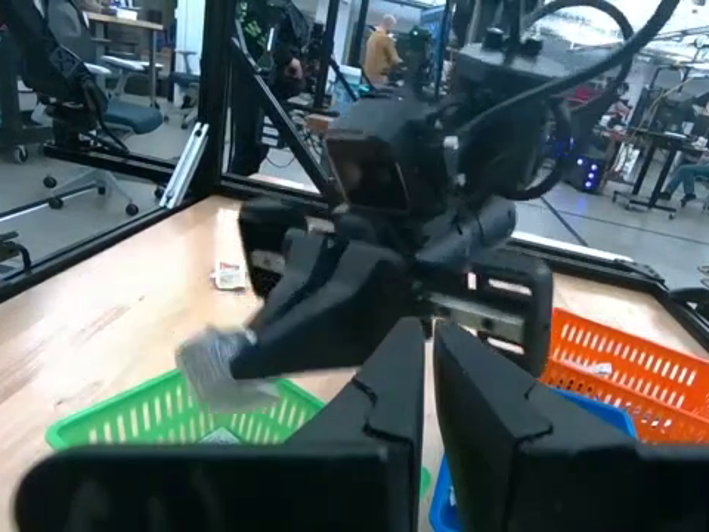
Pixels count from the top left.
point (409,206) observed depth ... 21.0 centimetres
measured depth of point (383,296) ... 20.1 centimetres
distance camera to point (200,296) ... 51.5 centimetres
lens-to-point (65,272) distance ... 51.5 centimetres
